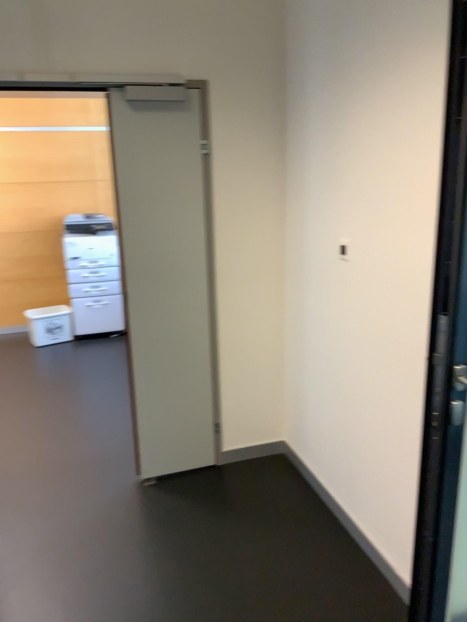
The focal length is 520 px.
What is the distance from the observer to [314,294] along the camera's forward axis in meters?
2.49

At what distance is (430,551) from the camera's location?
1.50m

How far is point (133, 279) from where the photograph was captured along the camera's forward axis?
8.52 ft

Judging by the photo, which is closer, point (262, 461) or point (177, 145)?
point (177, 145)

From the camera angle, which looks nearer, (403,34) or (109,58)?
(403,34)

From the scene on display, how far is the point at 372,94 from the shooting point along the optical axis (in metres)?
1.84

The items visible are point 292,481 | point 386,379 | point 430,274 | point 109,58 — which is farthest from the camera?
point 292,481

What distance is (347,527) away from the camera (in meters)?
2.36

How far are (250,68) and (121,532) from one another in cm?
230

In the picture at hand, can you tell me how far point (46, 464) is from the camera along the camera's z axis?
118 inches

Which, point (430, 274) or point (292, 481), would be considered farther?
point (292, 481)

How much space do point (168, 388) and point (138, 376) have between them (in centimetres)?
18

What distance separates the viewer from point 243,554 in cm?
225

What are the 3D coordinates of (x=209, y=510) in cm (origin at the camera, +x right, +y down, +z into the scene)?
(-11, 101, 255)

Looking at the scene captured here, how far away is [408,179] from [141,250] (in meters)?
1.36

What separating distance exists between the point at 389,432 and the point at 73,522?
156cm

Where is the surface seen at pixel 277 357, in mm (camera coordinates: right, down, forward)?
(254, 300, 2939)

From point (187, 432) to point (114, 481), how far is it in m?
0.47

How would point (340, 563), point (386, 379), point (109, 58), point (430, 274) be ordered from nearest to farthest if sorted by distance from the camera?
point (430, 274) → point (386, 379) → point (340, 563) → point (109, 58)

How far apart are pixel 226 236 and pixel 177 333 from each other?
22.4 inches

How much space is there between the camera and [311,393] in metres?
2.63

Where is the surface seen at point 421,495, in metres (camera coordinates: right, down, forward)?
(0.55, 0.56, 1.52)

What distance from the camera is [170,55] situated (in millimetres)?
2414
